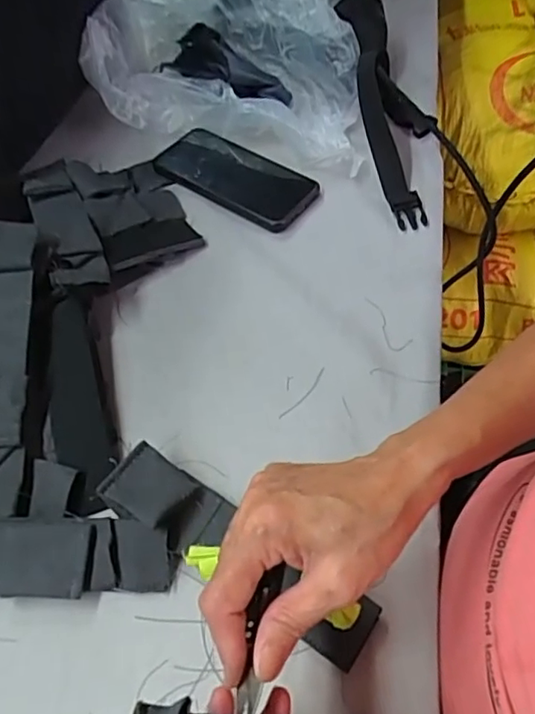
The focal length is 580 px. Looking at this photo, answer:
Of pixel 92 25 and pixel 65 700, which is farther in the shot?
pixel 92 25

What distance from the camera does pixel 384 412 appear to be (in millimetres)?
456

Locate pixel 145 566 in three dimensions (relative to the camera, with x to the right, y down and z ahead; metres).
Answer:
(-0.078, 0.136, 0.383)

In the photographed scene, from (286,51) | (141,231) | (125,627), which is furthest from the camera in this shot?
(286,51)

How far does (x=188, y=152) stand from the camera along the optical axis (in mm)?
624

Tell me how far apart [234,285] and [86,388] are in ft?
0.518

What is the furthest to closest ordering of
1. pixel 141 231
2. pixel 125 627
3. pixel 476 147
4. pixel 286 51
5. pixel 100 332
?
pixel 476 147
pixel 286 51
pixel 141 231
pixel 100 332
pixel 125 627

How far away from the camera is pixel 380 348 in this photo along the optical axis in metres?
0.475

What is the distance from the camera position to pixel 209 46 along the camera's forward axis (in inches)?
24.15

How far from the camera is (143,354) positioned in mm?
481

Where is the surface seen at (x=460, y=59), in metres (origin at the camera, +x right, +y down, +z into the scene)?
(0.281, -0.431, 0.829)

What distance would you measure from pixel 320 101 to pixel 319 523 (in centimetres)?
49.3

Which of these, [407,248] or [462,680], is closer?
[462,680]

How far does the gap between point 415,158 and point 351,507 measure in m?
0.441

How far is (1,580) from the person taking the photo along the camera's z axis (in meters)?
0.379

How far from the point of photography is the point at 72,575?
0.375 metres

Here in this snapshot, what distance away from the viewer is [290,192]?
0.584 m

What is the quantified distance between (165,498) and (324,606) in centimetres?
16.2

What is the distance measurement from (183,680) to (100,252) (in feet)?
1.105

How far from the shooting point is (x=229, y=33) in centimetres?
63.3

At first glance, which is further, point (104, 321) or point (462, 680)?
point (104, 321)

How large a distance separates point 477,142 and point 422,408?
0.540 meters

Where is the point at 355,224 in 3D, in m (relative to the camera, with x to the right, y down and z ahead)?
(0.087, -0.129, 0.562)
